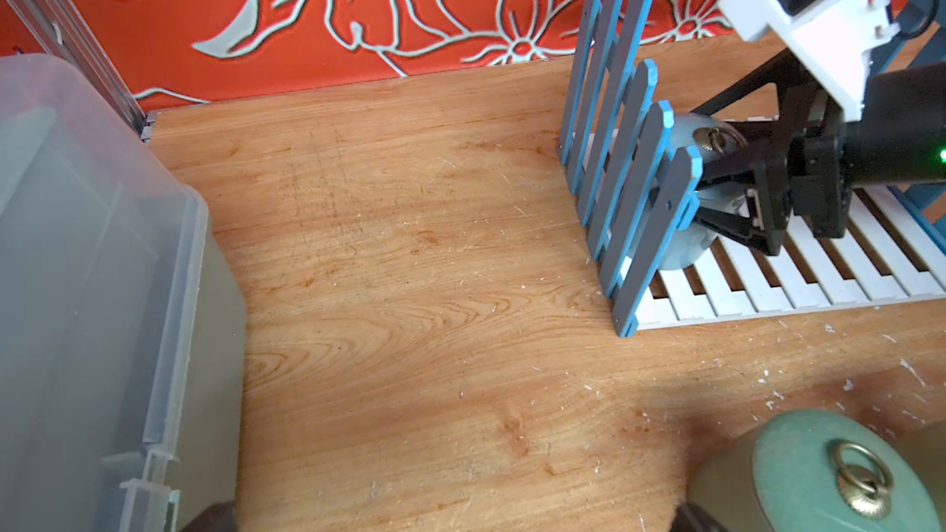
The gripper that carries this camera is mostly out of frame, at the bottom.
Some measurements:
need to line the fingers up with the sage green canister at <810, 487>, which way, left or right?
right

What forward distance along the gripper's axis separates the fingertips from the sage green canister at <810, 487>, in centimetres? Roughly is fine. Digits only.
8

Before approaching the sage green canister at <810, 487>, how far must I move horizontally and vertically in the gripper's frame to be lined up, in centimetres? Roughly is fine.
17 right, 9 down

